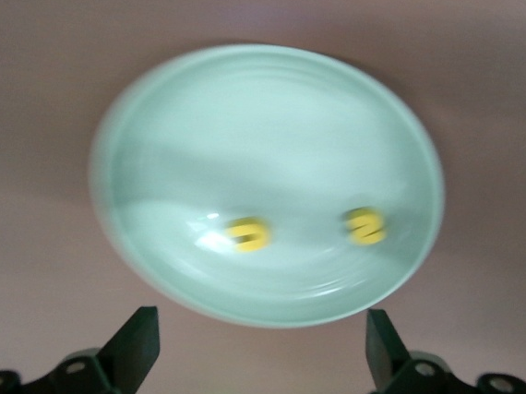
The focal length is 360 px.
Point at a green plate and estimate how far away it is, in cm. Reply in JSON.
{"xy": [269, 121], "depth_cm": 19.9}
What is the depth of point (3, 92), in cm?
21.0
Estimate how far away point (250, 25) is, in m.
0.179
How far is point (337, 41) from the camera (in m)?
0.181
